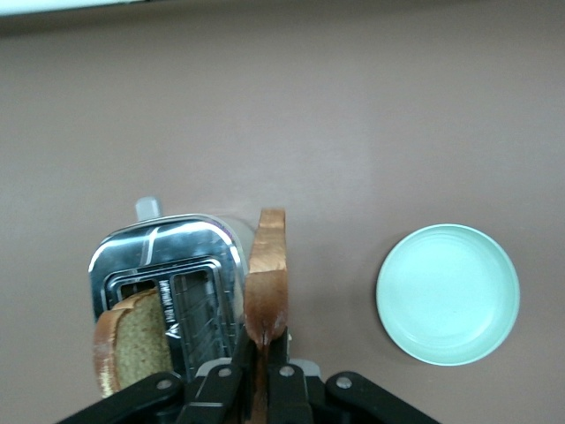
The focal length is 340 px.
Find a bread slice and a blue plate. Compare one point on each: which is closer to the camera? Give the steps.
Bread slice: at (132, 351), depth ≈ 29.9 cm
Blue plate: at (448, 287), depth ≈ 49.2 cm
Comparison: 29.9 < 49.2
Closer to the camera: bread slice
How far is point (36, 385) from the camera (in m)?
0.51
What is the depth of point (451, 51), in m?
0.51
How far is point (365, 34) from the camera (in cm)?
50.9
